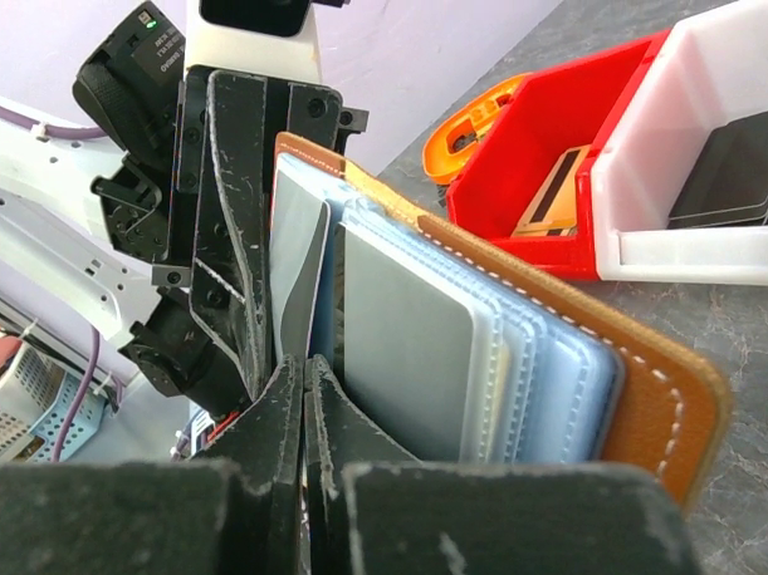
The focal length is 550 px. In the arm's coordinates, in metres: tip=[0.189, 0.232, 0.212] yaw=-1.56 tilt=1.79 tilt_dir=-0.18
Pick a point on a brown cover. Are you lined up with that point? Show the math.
Brown cover: pixel (674, 407)
Going straight down, the gripper lands: below the image
Gap right in the image ~ 0.067 m
Gap up in the image ~ -0.066 m (measured in the arm's xy plane; from this camera angle, the point appears above the landing spot)
Image right, in the arm's axes = (cos(yaw), sin(yaw)) = (cos(-1.56), sin(-1.56)) = (0.011, -1.000)
Image up, in the arm's axes = (-sin(yaw), cos(yaw)) = (1.000, 0.011)
Move = gap right * image right + gap up * image up = 0.067 * (0.011, -1.000) + (-0.066) * (1.000, 0.011) = (-0.065, -0.068) m
Target = tip + move = (0.189, 0.232) + (-0.065, -0.068) = (0.124, 0.164) m
Distance to move = sqrt((-0.065)**2 + (-0.068)**2) = 0.094 m
Lined up (within 0.02 m)? 0.094 >= 0.02, so no
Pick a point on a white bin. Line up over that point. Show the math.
White bin: pixel (751, 57)
Going straight down, the gripper lands: below the image
Gap right in the image ~ 0.238 m
Gap up in the image ~ 0.252 m
Image right, in the arm's axes = (cos(yaw), sin(yaw)) = (cos(-1.56), sin(-1.56)) = (0.011, -1.000)
Image up, in the arm's axes = (-sin(yaw), cos(yaw)) = (1.000, 0.011)
Move = gap right * image right + gap up * image up = 0.238 * (0.011, -1.000) + 0.252 * (1.000, 0.011) = (0.255, -0.235) m
Target = tip + move = (0.189, 0.232) + (0.255, -0.235) = (0.444, -0.003) m
Distance to move = sqrt(0.255**2 + (-0.235)**2) = 0.347 m
Lined up before the move (within 0.02 m)? 0.347 >= 0.02, so no
